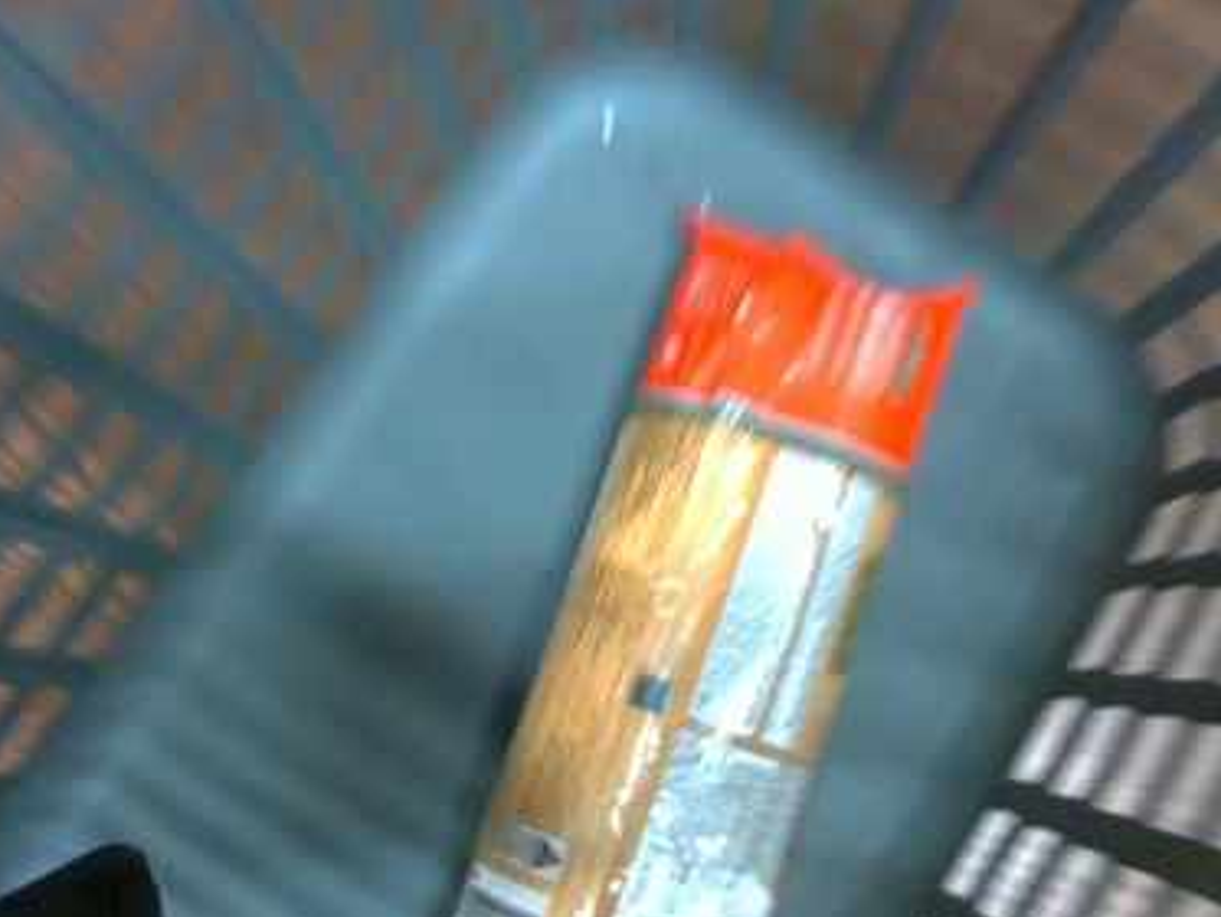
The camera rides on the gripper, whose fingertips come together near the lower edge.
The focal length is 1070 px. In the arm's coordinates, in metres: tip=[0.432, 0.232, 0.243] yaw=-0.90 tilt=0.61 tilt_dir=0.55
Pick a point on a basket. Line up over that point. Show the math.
Basket: pixel (165, 234)
Where the gripper would land: (642, 769)
Offset right in the picture ≈ -0.103 m
Offset up in the picture ≈ 0.112 m
Picture right, in the arm's axes = (cos(yaw), sin(yaw)) = (cos(-0.90), sin(-0.90)) = (0.622, -0.783)
Picture up, in the arm's axes = (-sin(yaw), cos(yaw)) = (0.783, 0.622)
Move = offset right * picture right + offset up * picture up = -0.103 * (0.622, -0.783) + 0.112 * (0.783, 0.622) = (0.024, 0.150) m
New position = tip + move = (0.432, 0.232) + (0.024, 0.150) = (0.456, 0.382) m
Distance to move = sqrt(0.024^2 + 0.150^2) = 0.152 m
Lined up before the move (within 0.02 m)? 0.152 >= 0.02, so no
